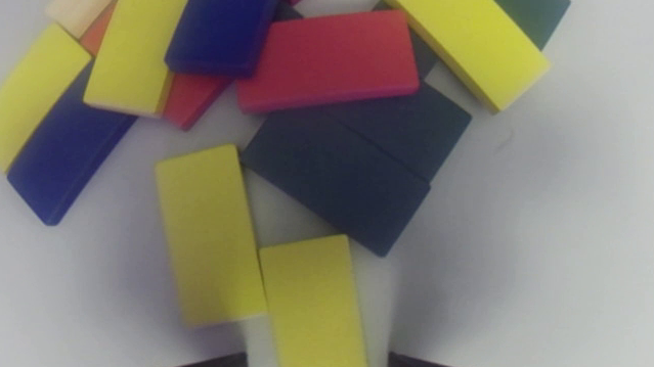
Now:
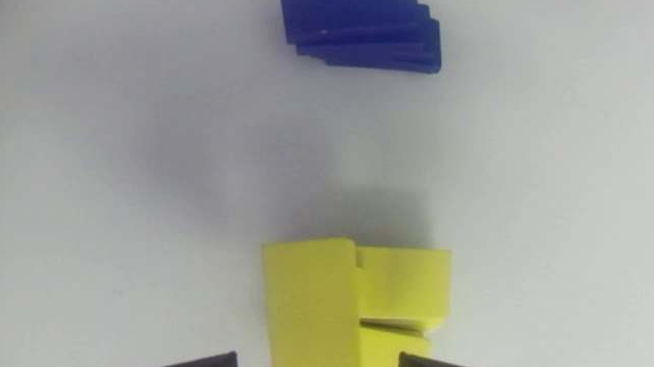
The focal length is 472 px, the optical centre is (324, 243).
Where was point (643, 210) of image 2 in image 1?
out of view
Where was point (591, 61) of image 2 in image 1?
out of view
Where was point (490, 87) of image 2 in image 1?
out of view
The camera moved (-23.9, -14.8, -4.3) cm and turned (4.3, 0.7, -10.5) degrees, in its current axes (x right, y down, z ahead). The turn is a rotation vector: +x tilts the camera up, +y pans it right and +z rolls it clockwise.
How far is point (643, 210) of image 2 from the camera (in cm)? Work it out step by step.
In image 1: out of view, so can't triangulate
Estimated depth ≈ 16.4 cm
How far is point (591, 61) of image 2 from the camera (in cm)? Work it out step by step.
In image 1: out of view, so can't triangulate
Estimated depth ≈ 16.7 cm
